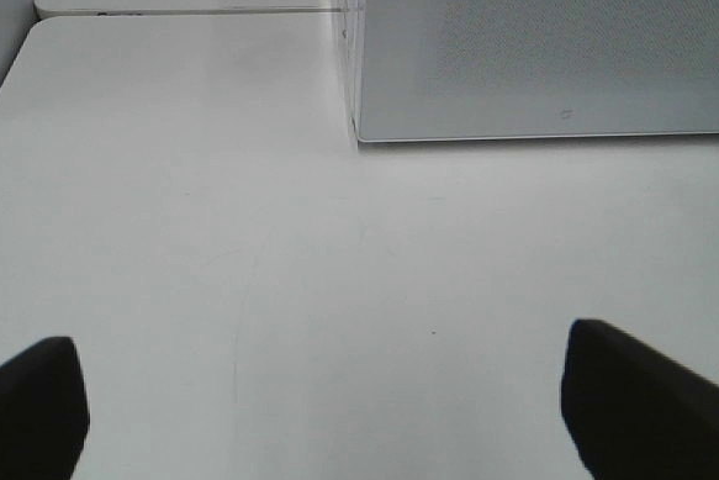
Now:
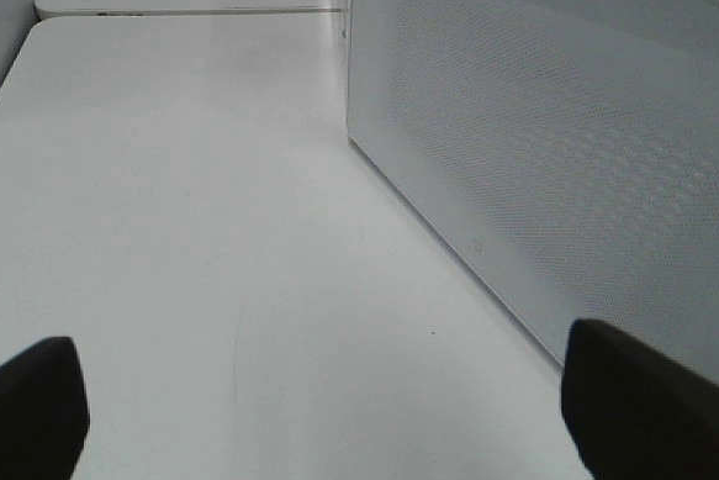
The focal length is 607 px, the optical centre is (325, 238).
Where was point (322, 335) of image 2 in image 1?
[323, 335]
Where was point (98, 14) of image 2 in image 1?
[97, 13]
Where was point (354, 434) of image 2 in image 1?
[355, 435]
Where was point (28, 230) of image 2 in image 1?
[29, 230]
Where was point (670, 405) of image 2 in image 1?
on the gripper
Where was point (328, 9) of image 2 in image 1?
[328, 9]
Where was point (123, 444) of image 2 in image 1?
[125, 445]
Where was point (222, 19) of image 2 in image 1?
[222, 18]
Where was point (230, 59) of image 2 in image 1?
[230, 59]
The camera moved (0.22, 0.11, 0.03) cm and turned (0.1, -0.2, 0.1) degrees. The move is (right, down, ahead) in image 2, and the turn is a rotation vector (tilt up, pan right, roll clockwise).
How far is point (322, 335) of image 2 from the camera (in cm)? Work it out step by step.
In image 1: (323, 335)
Lens distortion: small
Corrected for the turn = (323, 335) rotated by (-0.1, 0.2, -0.1) degrees = (325, 336)
Disparity in x = 325 − 322 = 3 px, too small to triangulate
Estimated depth ≈ 42.2 cm
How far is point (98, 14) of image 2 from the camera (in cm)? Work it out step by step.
In image 1: (97, 13)
Lens distortion: small
Corrected for the turn = (97, 13) rotated by (-0.1, 0.2, -0.1) degrees = (99, 15)
Disparity in x = 99 − 98 = 1 px, too small to triangulate
Estimated depth ≈ 70.4 cm
